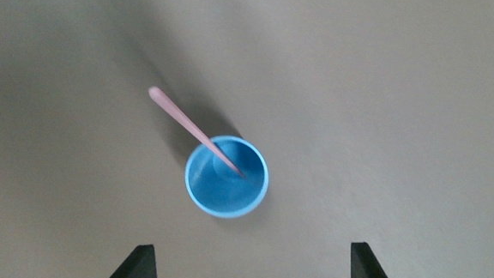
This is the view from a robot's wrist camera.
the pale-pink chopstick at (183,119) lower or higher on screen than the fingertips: higher
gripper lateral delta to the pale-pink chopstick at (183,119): 7.4 cm left
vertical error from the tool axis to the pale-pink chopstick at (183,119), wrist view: 5.0 cm up
